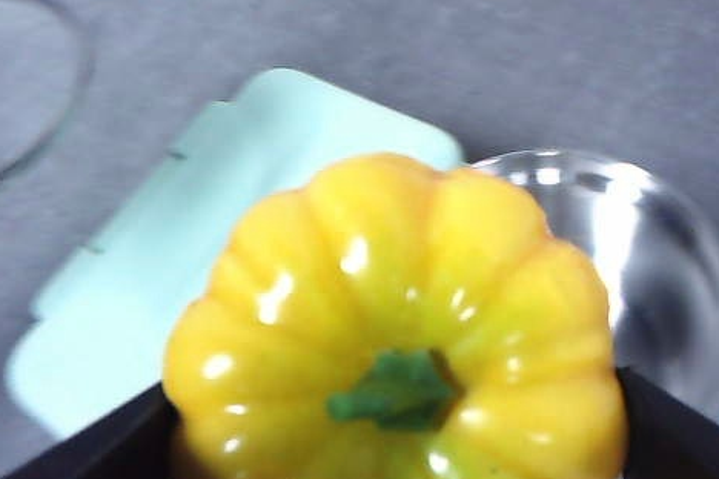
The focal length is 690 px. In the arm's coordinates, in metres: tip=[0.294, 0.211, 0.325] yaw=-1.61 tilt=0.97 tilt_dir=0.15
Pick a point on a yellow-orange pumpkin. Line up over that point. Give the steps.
Yellow-orange pumpkin: at (392, 372)
Going straight down, the gripper lands at: (401, 395)
Gap right in the picture ≈ 0.005 m
Gap up in the picture ≈ -0.005 m (as if seen from straight overhead; perspective puts the point's pixel above the landing spot)
Picture right, in the arm's axes = (cos(yaw), sin(yaw)) = (cos(-1.61), sin(-1.61)) = (-0.039, -0.999)
Picture up, in the arm's axes = (-sin(yaw), cos(yaw)) = (0.999, -0.039)
Move = gap right × picture right + gap up × picture up = 0.005 × (-0.039, -0.999) + (-0.005) × (0.999, -0.039) = (-0.005, -0.005) m
New position = tip + move = (0.294, 0.211) + (-0.005, -0.005) = (0.289, 0.206) m
Distance to move = √((-0.005)² + (-0.005)²) = 0.007 m
Lined up before moving (within 0.02 m)? 0.007 < 0.02, so yes
